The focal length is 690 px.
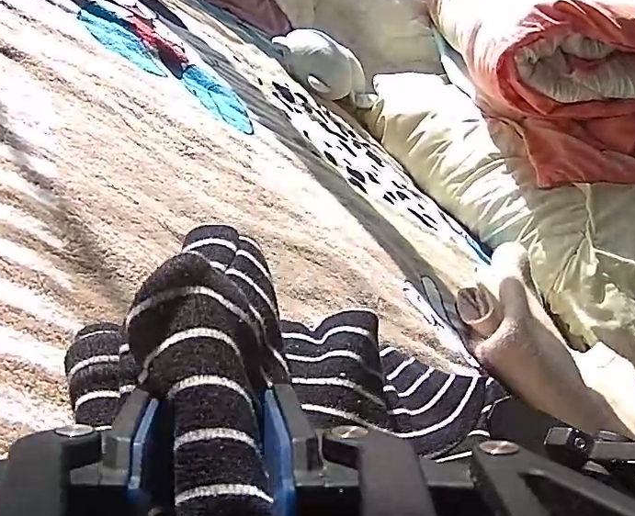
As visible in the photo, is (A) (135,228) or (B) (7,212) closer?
(B) (7,212)

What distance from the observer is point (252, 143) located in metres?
0.55

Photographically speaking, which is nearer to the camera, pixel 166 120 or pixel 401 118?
pixel 166 120

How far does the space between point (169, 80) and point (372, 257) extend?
0.21 metres

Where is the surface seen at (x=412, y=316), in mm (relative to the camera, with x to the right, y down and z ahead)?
(69, 42, 492)

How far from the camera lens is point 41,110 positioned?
0.31 m

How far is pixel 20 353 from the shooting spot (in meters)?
0.18

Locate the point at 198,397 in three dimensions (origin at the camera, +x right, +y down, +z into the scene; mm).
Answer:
(-23, 28, 134)

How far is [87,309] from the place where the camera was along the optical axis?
222 mm

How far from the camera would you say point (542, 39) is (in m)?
0.91

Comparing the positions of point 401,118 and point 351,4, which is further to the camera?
point 351,4

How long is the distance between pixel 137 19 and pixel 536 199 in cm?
58.6

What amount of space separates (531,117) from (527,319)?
20.23 inches

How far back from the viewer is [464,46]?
1045 millimetres

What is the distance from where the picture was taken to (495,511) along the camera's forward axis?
0.08m

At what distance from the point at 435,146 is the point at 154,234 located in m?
0.79

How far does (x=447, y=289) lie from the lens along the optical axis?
0.62m

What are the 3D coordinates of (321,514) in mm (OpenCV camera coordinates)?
(1, 39, 100)

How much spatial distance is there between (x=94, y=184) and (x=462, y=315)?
364 mm

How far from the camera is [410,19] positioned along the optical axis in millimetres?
1243

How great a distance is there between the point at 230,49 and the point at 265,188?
0.44m

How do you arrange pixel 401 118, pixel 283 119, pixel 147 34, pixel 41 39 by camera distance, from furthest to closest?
pixel 401 118 > pixel 283 119 > pixel 147 34 > pixel 41 39

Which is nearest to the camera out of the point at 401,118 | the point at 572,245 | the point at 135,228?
the point at 135,228
